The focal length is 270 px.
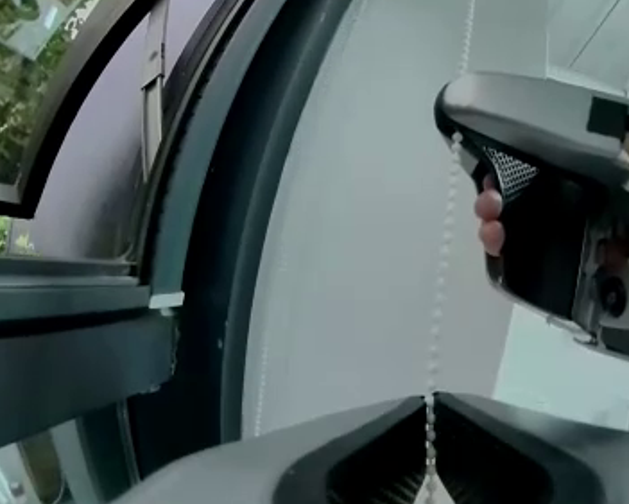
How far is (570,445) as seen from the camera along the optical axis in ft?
0.122

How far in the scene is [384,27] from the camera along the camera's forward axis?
242 mm

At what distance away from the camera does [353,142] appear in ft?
0.782

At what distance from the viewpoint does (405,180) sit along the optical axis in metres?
0.218

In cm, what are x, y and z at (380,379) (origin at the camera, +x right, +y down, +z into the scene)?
(5.1, 10.9, 21.2)

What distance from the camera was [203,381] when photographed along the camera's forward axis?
0.785ft

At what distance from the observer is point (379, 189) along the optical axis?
0.226 metres

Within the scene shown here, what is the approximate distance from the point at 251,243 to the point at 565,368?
1.954 m

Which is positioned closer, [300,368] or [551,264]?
[551,264]

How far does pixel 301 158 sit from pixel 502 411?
24.5 centimetres

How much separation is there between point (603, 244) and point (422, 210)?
0.467ft

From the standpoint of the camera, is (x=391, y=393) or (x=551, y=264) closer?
(x=551, y=264)

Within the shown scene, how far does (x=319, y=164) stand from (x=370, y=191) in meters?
0.054

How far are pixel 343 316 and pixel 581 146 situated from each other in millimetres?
205

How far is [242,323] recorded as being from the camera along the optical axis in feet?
0.810

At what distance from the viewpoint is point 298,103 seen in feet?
0.810

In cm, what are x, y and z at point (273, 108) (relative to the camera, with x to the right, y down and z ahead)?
(-4.1, -12.2, 23.1)

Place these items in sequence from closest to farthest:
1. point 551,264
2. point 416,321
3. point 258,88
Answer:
point 551,264, point 416,321, point 258,88

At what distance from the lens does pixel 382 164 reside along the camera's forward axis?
0.745 feet

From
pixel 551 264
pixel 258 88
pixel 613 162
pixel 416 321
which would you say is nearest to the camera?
pixel 613 162

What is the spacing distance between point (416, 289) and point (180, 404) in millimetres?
246

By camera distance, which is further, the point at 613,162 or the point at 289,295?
the point at 289,295

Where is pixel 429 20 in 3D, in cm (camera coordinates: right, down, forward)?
(9.9, -25.3, 22.5)
